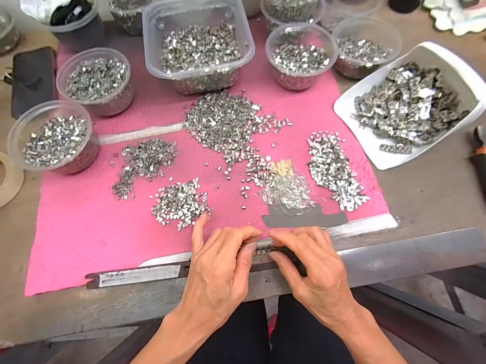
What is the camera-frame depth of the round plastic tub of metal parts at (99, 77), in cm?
41.6
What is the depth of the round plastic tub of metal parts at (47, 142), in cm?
37.7
